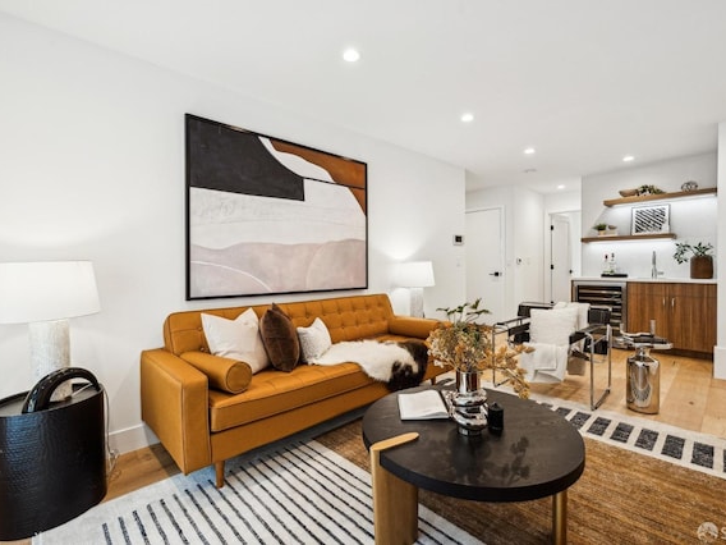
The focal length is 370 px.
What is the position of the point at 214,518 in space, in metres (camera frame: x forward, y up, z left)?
(1.72, -1.13, 0.68)

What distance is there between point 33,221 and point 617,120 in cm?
464

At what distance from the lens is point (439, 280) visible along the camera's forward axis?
4833 mm

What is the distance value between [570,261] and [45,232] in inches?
316

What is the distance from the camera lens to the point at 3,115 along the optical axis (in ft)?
6.71

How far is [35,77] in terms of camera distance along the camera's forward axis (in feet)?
7.00

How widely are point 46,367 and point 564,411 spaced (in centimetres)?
333

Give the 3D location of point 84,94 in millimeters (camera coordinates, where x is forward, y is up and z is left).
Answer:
(2288, 1077, 1676)

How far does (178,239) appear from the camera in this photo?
2.64 meters

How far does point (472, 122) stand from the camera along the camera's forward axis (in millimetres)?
3515

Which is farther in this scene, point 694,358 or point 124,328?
point 694,358

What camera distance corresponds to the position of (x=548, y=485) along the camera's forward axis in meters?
1.22

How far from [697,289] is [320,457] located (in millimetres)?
4706

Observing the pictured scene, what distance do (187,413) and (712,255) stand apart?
19.5 feet

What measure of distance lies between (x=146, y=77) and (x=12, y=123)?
2.63ft

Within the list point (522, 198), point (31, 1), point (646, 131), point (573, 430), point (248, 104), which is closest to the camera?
point (573, 430)

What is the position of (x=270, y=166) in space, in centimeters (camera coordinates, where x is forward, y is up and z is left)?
(307, 87, 76)

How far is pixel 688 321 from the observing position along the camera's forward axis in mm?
4279

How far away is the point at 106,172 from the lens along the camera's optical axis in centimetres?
236

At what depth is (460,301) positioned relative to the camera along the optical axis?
515cm

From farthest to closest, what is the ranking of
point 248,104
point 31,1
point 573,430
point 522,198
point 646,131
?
point 522,198, point 646,131, point 248,104, point 31,1, point 573,430

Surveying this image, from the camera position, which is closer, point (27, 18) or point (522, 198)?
point (27, 18)
